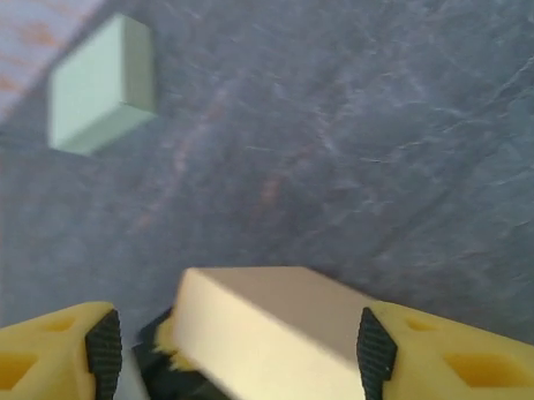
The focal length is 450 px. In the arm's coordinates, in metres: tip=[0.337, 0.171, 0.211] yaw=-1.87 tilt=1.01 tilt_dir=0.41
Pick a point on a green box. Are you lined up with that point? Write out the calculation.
Green box: pixel (102, 83)
Where the gripper would land if lowered vertically: (516, 288)
Error right in the image ≈ -0.338 m
Error up in the image ≈ 0.193 m
Image right, in the arm's axes = (cos(yaw), sin(yaw)) = (cos(-1.87), sin(-1.87)) = (-0.295, -0.956)
Image up, in the arm's axes = (-sin(yaw), cos(yaw)) = (0.956, -0.295)
Move = error right · image right + error up · image up = -0.338 · (-0.295, -0.956) + 0.193 · (0.956, -0.295) = (0.284, 0.266) m
Goal = tip + move = (0.337, 0.171) + (0.284, 0.266) = (0.621, 0.437) m
Distance to move = √(0.284² + 0.266²) = 0.389 m
Lined up (within 0.02 m)? 0.389 ≥ 0.02, so no
